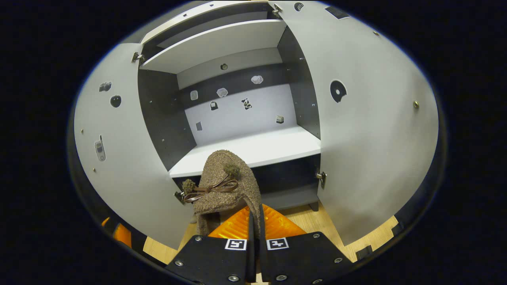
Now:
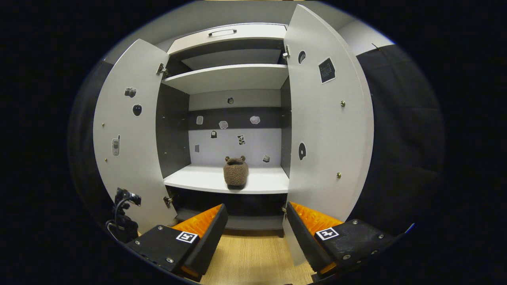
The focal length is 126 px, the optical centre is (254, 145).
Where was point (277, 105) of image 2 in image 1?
[278, 62]
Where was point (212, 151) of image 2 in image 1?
[217, 124]
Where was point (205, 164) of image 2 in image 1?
[212, 141]
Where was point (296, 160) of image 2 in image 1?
[330, 104]
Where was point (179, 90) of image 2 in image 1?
[163, 72]
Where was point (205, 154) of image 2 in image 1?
[210, 130]
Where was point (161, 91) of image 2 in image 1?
[141, 76]
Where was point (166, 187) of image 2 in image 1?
[174, 180]
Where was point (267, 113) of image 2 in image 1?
[269, 71]
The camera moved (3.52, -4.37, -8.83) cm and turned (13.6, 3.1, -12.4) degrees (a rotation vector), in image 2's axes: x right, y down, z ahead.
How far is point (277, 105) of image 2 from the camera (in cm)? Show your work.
Match in image 1: (278, 62)
Lens distortion: too large to triangulate
Depth by eye ≈ 62.2 cm
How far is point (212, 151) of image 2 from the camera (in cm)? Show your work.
Match in image 1: (217, 124)
Lens distortion: small
Without the rotation = (217, 124) rotated by (-13.6, -3.1, 12.4) degrees = (212, 146)
Disparity in y = 146 - 151 = -5 px, too small to triangulate
Depth by eye ≈ 66.3 cm
